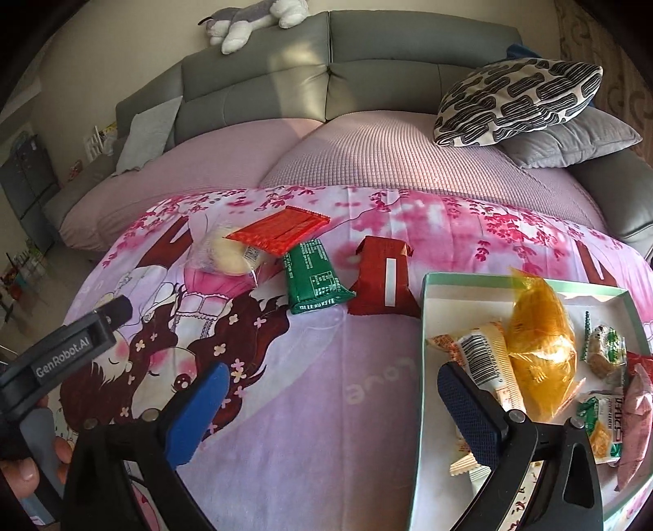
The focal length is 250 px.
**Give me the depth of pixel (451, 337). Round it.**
6 in.

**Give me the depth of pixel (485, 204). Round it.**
11 in.

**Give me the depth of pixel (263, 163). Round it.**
20 in.

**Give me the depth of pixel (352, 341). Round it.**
8 in.

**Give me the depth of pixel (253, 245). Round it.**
8 in.

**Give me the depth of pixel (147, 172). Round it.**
26 in.

